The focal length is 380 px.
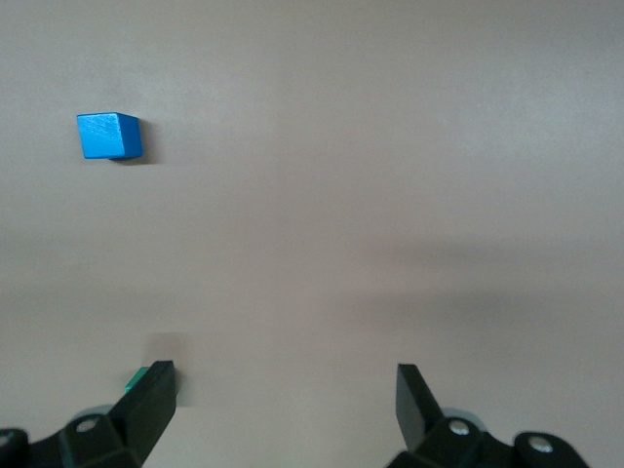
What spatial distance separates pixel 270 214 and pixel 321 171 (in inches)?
3.46

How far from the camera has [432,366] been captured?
1.798 feet

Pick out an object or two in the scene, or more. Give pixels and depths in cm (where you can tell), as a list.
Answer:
- blue cube [108, 135]: 43.0 cm
- green cube [136, 377]

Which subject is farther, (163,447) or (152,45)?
(163,447)

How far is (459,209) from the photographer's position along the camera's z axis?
50.1 cm

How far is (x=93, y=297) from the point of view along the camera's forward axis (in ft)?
1.708

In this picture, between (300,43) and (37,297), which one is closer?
(300,43)

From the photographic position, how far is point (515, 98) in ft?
1.553

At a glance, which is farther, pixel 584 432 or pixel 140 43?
pixel 584 432

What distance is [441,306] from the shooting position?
0.529 meters

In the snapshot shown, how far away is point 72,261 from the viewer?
510 millimetres

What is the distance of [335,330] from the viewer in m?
0.535

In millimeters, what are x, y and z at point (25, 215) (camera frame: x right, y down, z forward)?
(-383, -26, 496)

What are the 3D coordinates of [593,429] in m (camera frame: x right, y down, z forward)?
(0.427, 0.297, 0.573)

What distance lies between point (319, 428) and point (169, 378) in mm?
489

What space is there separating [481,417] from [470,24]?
549 mm

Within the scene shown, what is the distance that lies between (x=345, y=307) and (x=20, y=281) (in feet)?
1.474

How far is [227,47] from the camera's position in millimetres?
457
